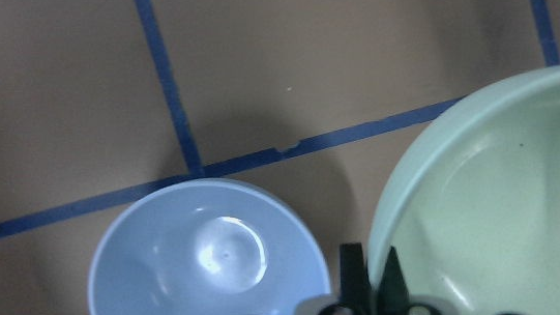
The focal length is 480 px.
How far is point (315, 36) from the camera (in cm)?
30.9
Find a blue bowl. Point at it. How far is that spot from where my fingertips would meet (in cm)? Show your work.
Where the fingertips would meet: pixel (366, 275), depth ≈ 16.0 cm
Blue bowl: pixel (206, 254), depth ≈ 31.8 cm
Forward = object depth - fingertip depth = 31.8 - 16.0 = 15.8 cm
Right of the fingertips ≈ -9.4 cm
Down from the fingertips ≈ 4.3 cm
Total distance = sqrt(forward^2 + right^2 + down^2) = sqrt(15.8^2 + (-9.4)^2 + 4.3^2) = 18.9 cm
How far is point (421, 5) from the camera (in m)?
0.309
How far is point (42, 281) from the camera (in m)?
0.325
